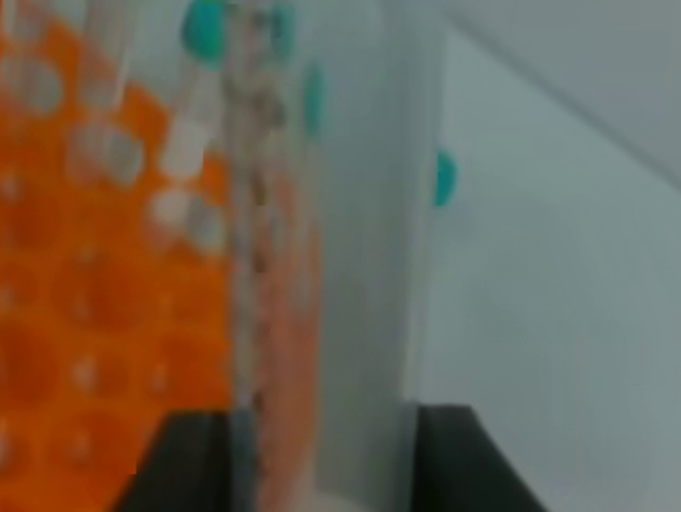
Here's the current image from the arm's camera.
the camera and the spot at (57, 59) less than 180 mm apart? no
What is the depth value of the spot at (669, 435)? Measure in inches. 18.6 in.
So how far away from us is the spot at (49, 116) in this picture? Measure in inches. 15.2 in.
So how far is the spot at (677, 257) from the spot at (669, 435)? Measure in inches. They're about 3.5 in apart.
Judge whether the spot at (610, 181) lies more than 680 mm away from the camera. no
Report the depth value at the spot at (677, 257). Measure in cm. The camera is 53.1 cm from the spot at (677, 257).
